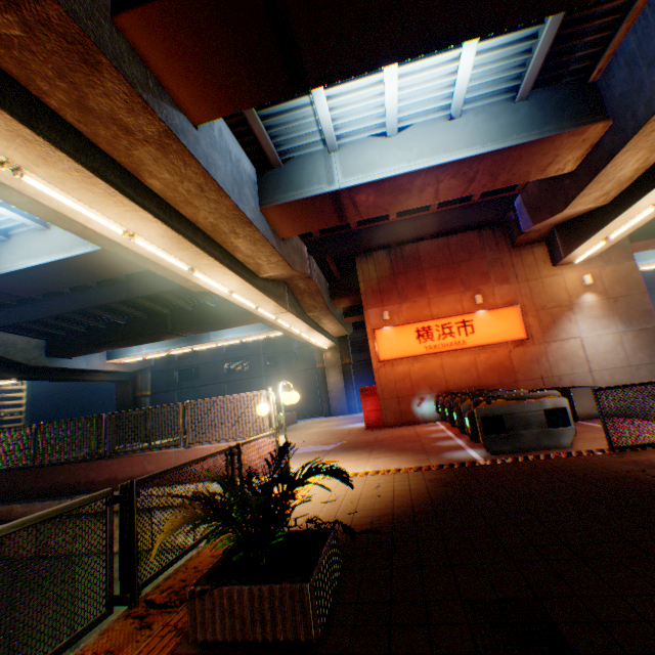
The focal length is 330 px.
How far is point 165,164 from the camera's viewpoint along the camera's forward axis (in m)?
6.66

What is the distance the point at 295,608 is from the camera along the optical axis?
2.45 m

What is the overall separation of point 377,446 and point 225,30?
1062 cm

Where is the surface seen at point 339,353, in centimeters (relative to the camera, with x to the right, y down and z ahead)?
(108, 240, 3009)

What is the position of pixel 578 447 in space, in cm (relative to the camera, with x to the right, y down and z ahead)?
(536, 257, 699)

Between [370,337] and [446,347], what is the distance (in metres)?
3.59

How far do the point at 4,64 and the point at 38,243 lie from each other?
930 cm

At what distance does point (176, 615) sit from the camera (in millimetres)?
3029

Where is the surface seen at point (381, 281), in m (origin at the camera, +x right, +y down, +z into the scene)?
(2.75, -2.33, 16.77)

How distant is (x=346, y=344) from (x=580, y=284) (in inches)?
739

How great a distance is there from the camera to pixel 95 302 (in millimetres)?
20312

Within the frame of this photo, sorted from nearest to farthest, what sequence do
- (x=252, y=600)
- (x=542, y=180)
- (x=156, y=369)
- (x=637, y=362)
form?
(x=252, y=600), (x=542, y=180), (x=637, y=362), (x=156, y=369)

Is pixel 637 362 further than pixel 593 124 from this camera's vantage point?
Yes

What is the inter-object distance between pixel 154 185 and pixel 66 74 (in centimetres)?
255

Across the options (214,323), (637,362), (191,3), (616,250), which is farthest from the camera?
(214,323)

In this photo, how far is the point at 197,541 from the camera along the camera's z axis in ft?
15.3

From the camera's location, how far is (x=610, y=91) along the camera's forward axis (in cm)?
823

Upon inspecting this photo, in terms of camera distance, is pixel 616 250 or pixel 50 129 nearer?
pixel 50 129

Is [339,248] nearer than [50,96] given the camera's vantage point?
No

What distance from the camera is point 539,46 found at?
7492 millimetres

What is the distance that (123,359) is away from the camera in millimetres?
30297

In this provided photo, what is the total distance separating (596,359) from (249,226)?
15327 millimetres

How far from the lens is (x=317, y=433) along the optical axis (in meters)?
17.0
